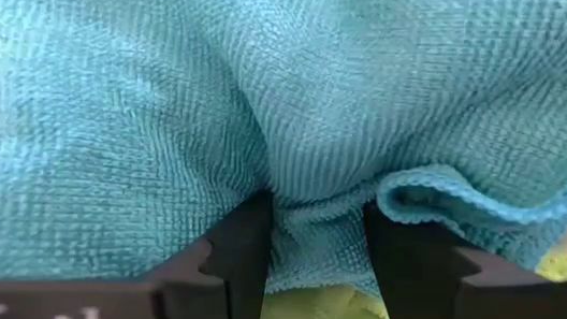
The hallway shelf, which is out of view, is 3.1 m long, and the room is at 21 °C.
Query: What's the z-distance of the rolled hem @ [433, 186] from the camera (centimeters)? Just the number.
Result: 7.4
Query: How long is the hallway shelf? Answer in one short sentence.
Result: The hallway shelf is 3.1 m long.
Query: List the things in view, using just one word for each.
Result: Towel, cloth, gripper
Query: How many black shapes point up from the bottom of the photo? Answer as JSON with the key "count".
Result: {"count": 2}
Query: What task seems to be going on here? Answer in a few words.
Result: Picking up or folding a towel
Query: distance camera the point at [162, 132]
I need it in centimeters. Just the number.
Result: 8.0
